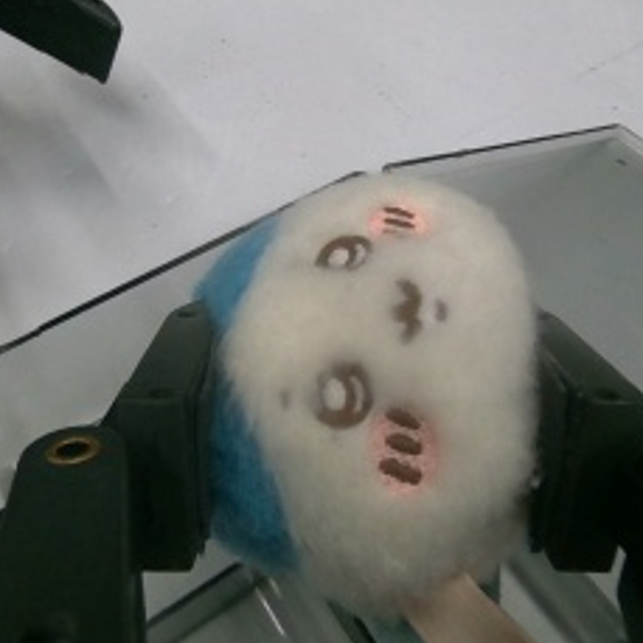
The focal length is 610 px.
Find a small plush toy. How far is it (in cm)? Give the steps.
Location: (363, 293)
Opposite edges: (357, 177), (387, 619)
Size in pixels = sqrt((387 - 357)^2 + (619 - 177)^2) = 443 px
Real size: about 6.5 cm
Distance = focal length * real size / size in pixels = 610 * 6.5 / 443 = 9.0 cm
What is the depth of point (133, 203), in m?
0.21
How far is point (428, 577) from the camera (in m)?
0.08
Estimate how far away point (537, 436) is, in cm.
8.2
